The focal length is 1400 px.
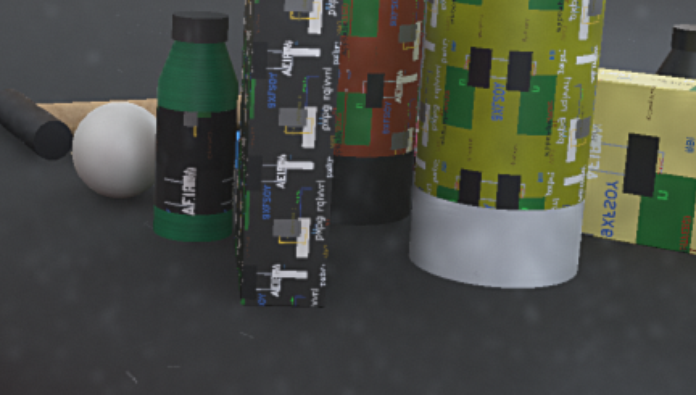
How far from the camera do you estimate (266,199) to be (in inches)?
25.40

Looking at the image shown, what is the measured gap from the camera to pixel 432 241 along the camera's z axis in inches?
28.41

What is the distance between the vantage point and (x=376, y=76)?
781 millimetres

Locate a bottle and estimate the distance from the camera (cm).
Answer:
(195, 133), 73.4 cm

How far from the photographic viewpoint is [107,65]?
49.47 inches

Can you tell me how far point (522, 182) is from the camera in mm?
697

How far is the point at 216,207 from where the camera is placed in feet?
2.460

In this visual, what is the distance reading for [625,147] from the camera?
79.1 cm

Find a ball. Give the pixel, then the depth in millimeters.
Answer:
[116,150], 793 millimeters

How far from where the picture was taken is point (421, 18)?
2.609ft

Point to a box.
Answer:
(289, 103)
